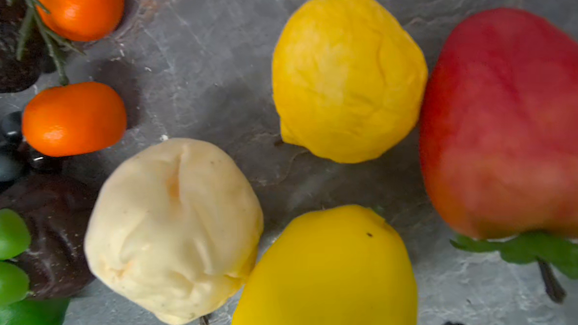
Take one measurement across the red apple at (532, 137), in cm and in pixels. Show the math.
Actual size ≈ 6.5 cm
Opposite edges: (531, 13), (534, 229)
Size in pixels = √((534 - 531)² + (229 - 13)²) = 216 px
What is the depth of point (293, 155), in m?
0.158
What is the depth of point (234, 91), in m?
0.161
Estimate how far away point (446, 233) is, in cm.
14.3
